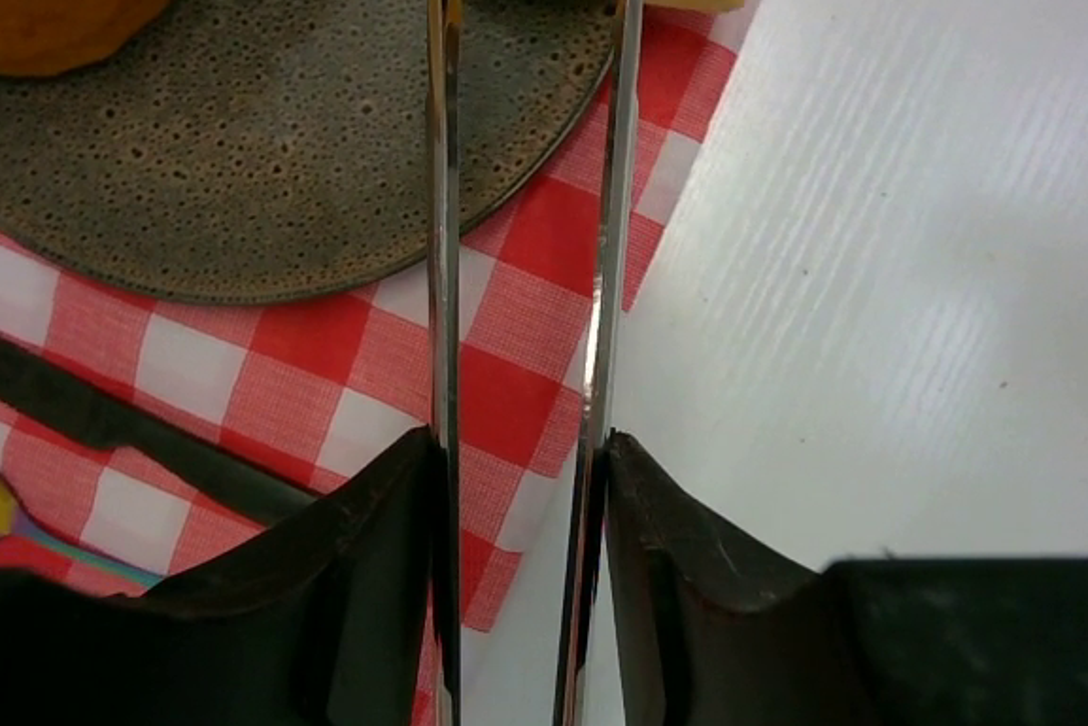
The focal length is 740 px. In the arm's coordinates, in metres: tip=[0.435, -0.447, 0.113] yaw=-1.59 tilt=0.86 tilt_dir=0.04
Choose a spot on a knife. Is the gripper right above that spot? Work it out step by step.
Knife: at (67, 403)
Where the gripper would land: (551, 411)
Error right in the image ≈ -0.161 m
Error up in the image ≈ 0.002 m
Image right, in the arm's axes = (cos(yaw), sin(yaw)) = (cos(-1.59), sin(-1.59)) = (-0.019, -1.000)
Image up, in the arm's axes = (-sin(yaw), cos(yaw)) = (1.000, -0.019)
Move = error right × image right + error up × image up = -0.161 × (-0.019, -1.000) + 0.002 × (1.000, -0.019) = (0.005, 0.161) m
Goal = tip + move = (0.435, -0.447) + (0.005, 0.161) = (0.440, -0.286) m
Distance to move = √(0.005² + 0.161²) = 0.161 m
Lined up (within 0.02 m)? 0.161 ≥ 0.02, so no
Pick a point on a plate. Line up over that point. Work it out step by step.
Plate: at (235, 161)
Where the gripper would land: (551, 411)
Error right in the image ≈ -0.098 m
Error up in the image ≈ 0.078 m
Image right, in the arm's axes = (cos(yaw), sin(yaw)) = (cos(-1.59), sin(-1.59)) = (-0.019, -1.000)
Image up, in the arm's axes = (-sin(yaw), cos(yaw)) = (1.000, -0.019)
Move = error right × image right + error up × image up = -0.098 × (-0.019, -1.000) + 0.078 × (1.000, -0.019) = (0.080, 0.097) m
Goal = tip + move = (0.435, -0.447) + (0.080, 0.097) = (0.515, -0.350) m
Distance to move = √(0.080² + 0.097²) = 0.126 m
Lined up before the move (within 0.02 m)? 0.126 ≥ 0.02, so no
